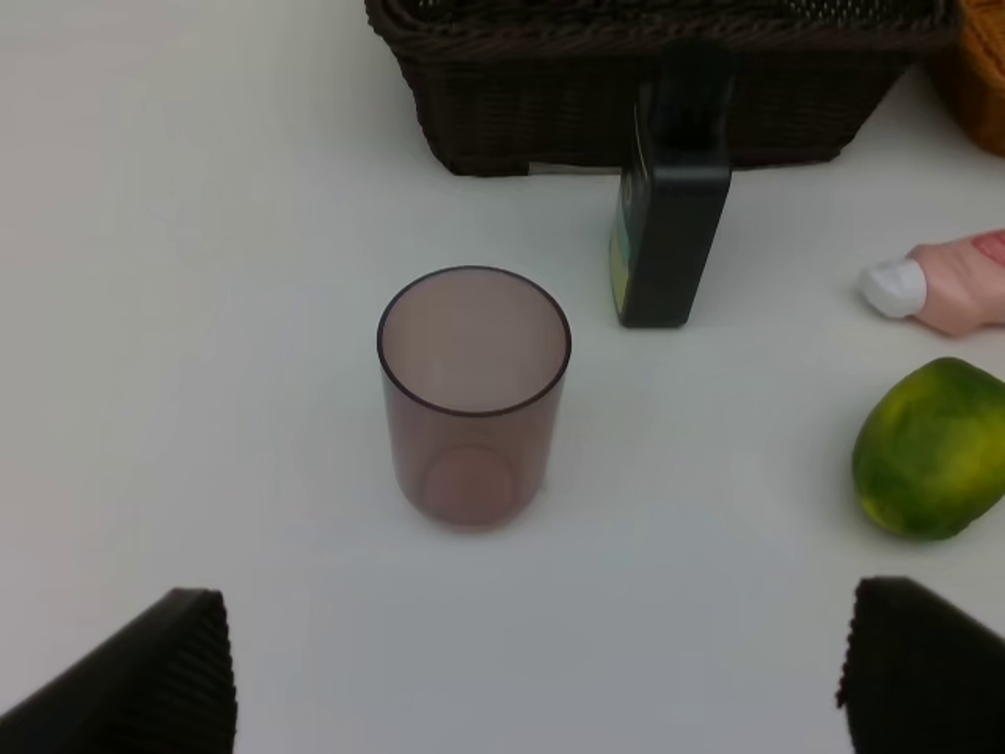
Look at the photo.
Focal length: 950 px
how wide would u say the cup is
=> 0.070 m
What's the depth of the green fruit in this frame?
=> 0.395 m
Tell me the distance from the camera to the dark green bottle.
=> 0.429 m
